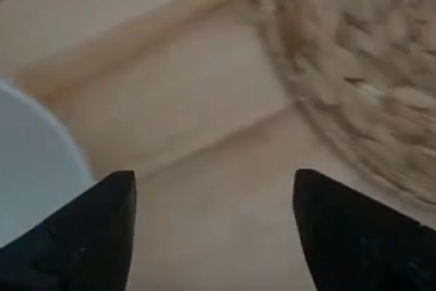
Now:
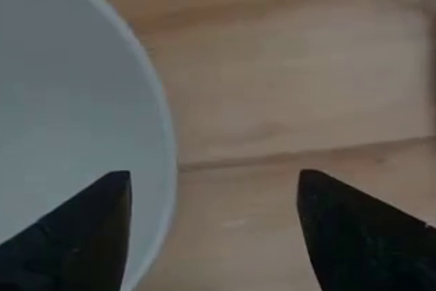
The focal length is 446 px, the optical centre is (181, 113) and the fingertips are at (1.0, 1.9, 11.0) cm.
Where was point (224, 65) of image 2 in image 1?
[122, 104]
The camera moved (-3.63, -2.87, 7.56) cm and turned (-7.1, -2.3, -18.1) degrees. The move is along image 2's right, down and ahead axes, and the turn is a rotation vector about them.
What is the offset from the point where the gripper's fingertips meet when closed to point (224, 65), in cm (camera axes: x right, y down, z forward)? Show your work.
In image 1: (122, 104)
Lens distortion: small
Without the rotation = (122, 104) rotated by (7.1, 2.3, 18.1) degrees = (154, 34)
Shift in x = 154 − 224 = -70 px
Pixels from centre = 154 − 181 = -27 px
Depth = (focal length × move right − pixels from centre × move ahead) / shift = (446 × (-3.63) − (-27) × 7.56) / (-70) = (-1618.98 − (-204.12)) / (-70) = -1414.86 / (-70) = 20.2 cm
Right of the camera = (x − centre x) × depth / focal length = (224 − 181) × 20.2 / 446 = 1.9 cm
Down from the camera = (y − centre y) × depth / focal length = (65 − 113) × 20.2 / 446 = -2.2 cm
Offset = (right, down, depth) − fingertips = (1.9, -2.2, 20.2) − (1.0, 1.9, 11.0) = (0.9, -4.1, 9.2) cm
If I closed now, would that point be between the fingertips? no
